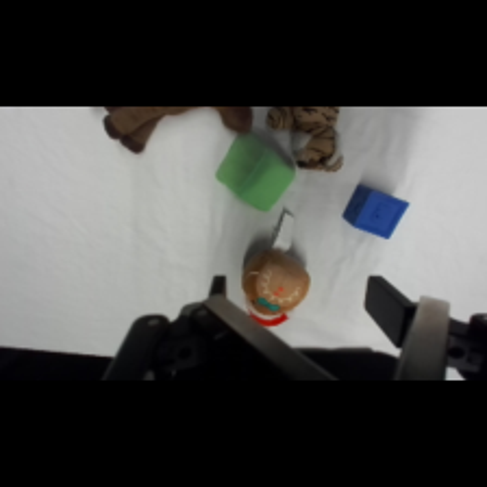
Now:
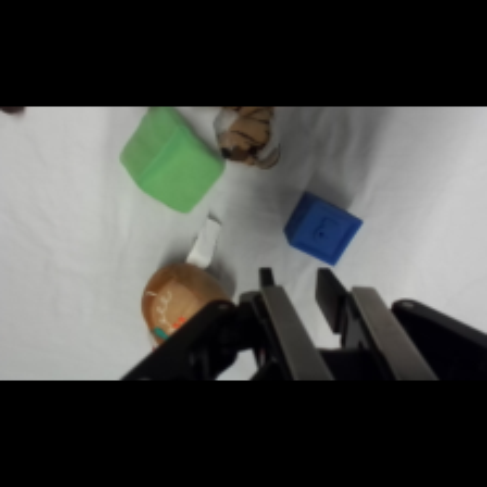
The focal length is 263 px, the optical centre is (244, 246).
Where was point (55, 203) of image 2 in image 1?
[167, 214]
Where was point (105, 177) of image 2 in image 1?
[204, 190]
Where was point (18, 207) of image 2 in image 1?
[139, 220]
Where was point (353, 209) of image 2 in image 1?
[397, 194]
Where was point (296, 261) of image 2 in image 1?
[353, 239]
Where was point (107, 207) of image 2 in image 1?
[206, 213]
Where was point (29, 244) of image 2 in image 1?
[147, 247]
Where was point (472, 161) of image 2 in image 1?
out of view
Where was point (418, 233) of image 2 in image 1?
[451, 207]
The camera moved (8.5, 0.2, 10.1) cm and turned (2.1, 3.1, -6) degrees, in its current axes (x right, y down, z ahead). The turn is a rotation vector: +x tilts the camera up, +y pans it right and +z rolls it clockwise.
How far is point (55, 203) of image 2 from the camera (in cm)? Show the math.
In image 1: (167, 214)
Lens distortion: small
With the camera's turn undone = (167, 214) rotated by (-2.1, -3.1, 6) degrees = (155, 215)
Parallax in x = 155 − 55 = 100 px
Pixels from centre = 155 − 244 = -89 px
Depth = (focal length × move right − pixels from centre × move ahead) ÷ parallax = (263 × 8.5 − (-89) × 10.1) ÷ 100 = (2235.5 − (-898.9)) ÷ 100 = 3134.4 ÷ 100 = 31.3 cm
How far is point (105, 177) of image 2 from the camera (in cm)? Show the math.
In image 1: (204, 190)
Lens distortion: small
With the camera's turn undone = (204, 190) rotated by (-2.1, -3.1, 6) degrees = (195, 195)
Parallax in x = 195 − 105 = 90 px
Pixels from centre = 195 − 244 = -49 px
Depth = (focal length × move right − pixels from centre × move ahead) ÷ parallax = (263 × 8.5 − (-49) × 10.1) ÷ 90 = (2235.5 − (-494.9)) ÷ 90 = 2730.4 ÷ 90 = 30.3 cm
